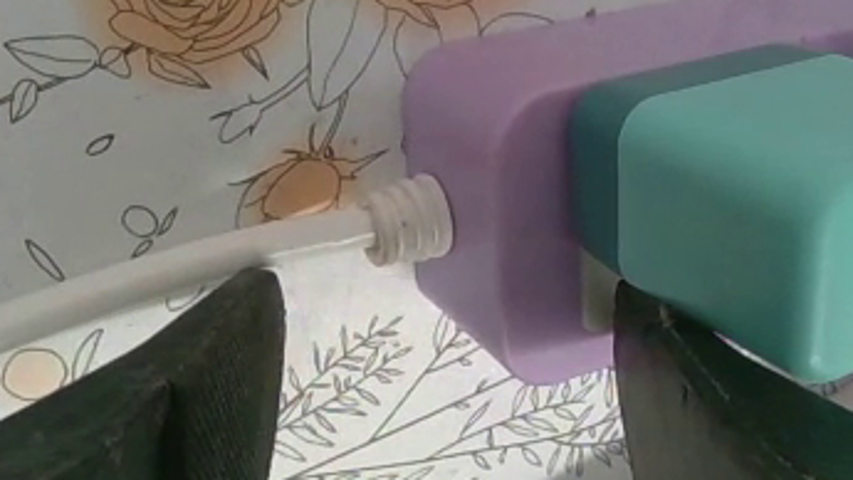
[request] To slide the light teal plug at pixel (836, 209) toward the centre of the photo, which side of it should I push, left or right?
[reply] Right
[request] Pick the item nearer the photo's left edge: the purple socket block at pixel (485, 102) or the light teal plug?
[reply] The purple socket block
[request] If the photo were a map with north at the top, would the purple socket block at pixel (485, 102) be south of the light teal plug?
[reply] No
